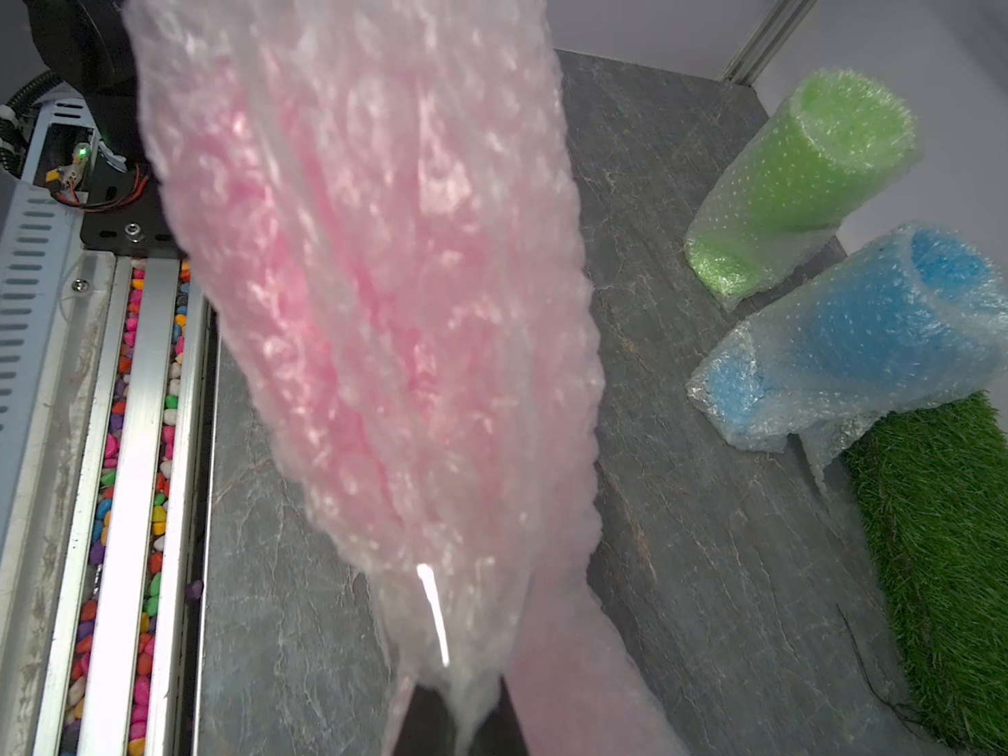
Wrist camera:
Operator: What's the camera's distance to the bubble wrap at (833, 146)?
Robot: About 323 mm.
Operator: With the gripper opened to 49 mm, will the bubble wrap at (833, 146) fit between the fingers?
Robot: Nope.
